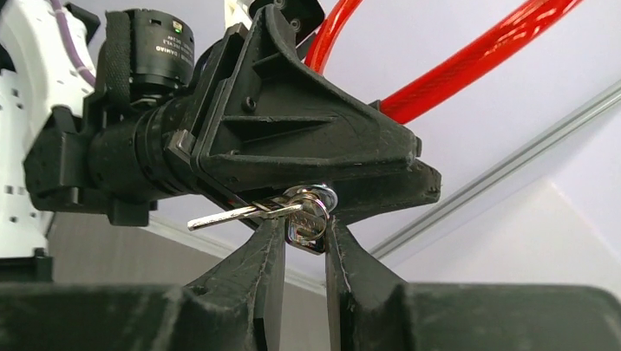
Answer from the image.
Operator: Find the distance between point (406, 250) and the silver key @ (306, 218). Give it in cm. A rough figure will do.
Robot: 89 cm.
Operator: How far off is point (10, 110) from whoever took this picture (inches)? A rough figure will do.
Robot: 15 in.
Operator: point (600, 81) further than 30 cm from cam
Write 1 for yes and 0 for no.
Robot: 1
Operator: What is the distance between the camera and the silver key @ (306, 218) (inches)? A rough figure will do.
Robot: 6 in.
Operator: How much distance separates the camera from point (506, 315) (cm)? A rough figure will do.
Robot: 3 cm.
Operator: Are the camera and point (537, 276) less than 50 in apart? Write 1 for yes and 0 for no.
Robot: 1
